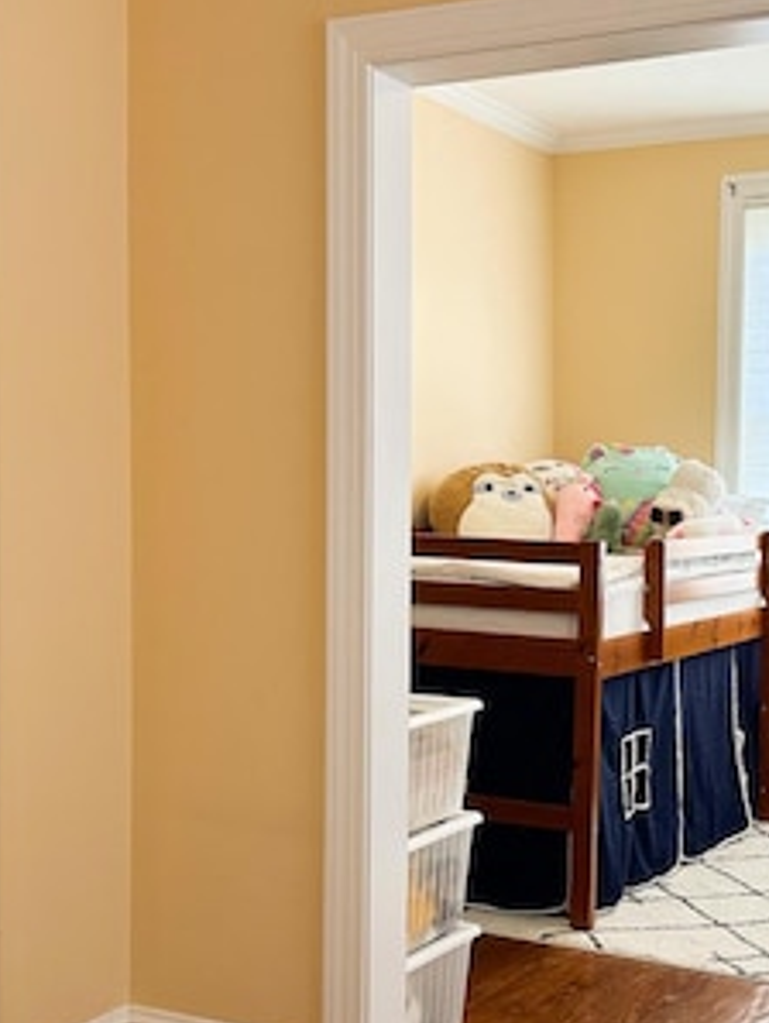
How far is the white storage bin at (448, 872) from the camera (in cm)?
320.3
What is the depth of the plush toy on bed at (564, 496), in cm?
498.8
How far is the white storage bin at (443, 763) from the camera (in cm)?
322.5
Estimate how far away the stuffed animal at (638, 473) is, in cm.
526.2
